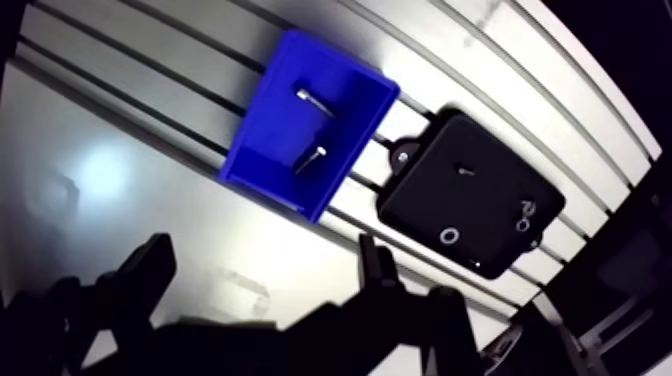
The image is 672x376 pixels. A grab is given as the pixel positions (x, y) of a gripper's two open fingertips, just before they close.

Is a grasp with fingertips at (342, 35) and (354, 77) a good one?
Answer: No

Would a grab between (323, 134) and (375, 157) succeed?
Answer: Yes

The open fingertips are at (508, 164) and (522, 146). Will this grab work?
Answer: Yes

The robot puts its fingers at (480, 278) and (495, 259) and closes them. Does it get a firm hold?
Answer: No

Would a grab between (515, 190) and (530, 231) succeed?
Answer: No

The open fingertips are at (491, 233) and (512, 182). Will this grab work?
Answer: No

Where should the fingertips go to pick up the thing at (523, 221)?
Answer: [[508, 226], [538, 197]]

